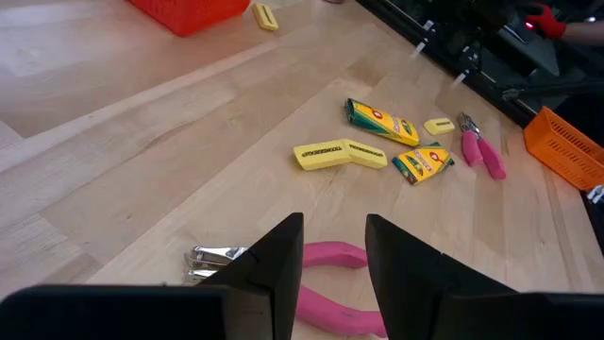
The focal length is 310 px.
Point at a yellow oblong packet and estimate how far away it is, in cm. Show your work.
Pixel: (420, 163)
Endpoints: (416, 148), (430, 176)
Apparent size = √((430 − 416)² + (176 − 148)²) = 31 px
Physical size ≈ 3.8 cm
Distance = focal length × physical size ÷ apparent size = 310 × 3.8 ÷ 31 = 38.0 cm
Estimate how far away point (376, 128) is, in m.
0.364
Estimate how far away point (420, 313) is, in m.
0.065
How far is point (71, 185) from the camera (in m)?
0.183
